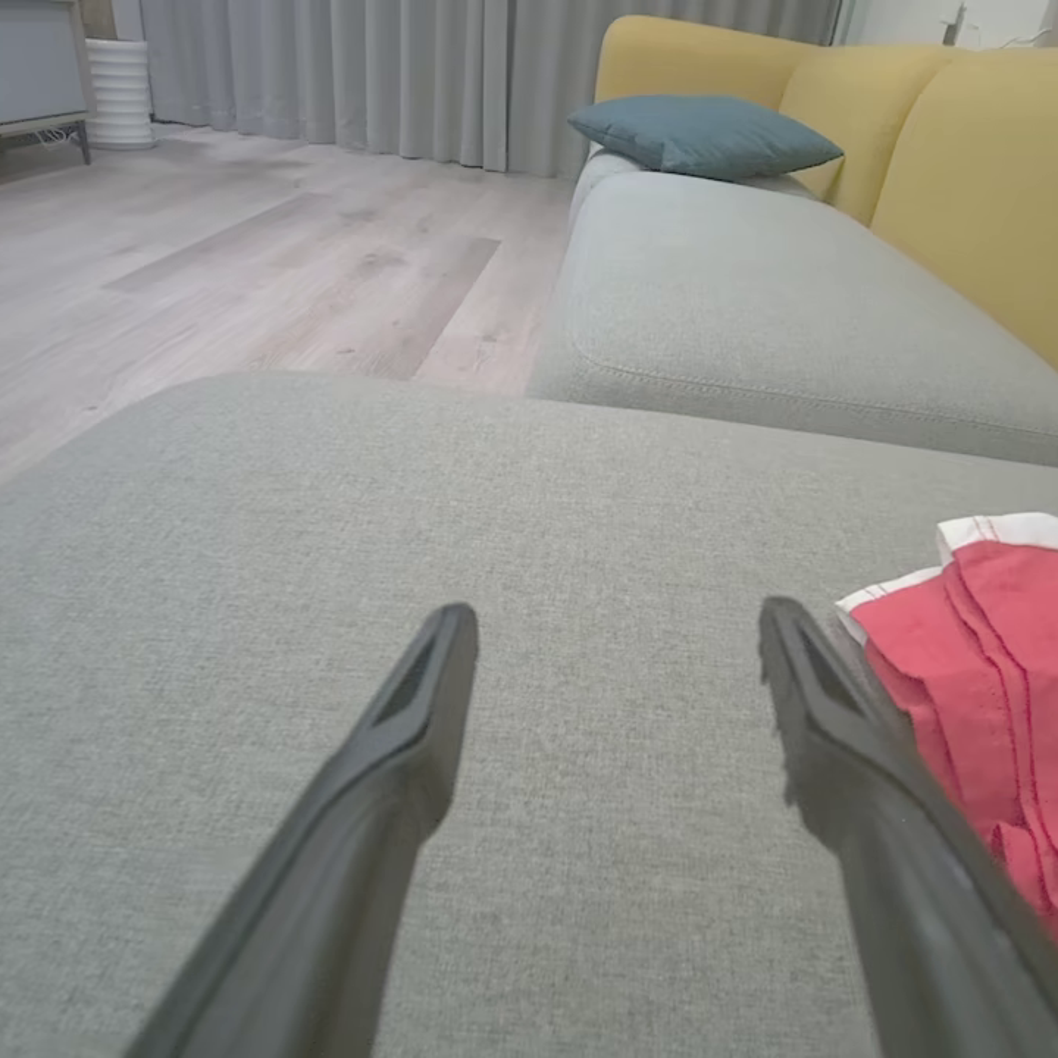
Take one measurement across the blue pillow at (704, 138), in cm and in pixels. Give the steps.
Physical size ≈ 54.6 cm
Opposite edges: (589, 138), (826, 138)
Apparent size = 826 - 589 = 237 px
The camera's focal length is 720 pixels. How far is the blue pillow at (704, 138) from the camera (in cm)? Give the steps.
Depth = focal length × physical size / apparent size = 720 × 54.6 / 237 = 165.9 cm
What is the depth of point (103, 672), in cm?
22.8
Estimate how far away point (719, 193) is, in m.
1.294
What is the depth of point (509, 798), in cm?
20.9
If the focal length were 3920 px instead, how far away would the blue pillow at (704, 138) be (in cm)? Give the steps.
Depth = focal length × physical size / apparent size = 3920 × 54.6 / 237 = 903.1 cm
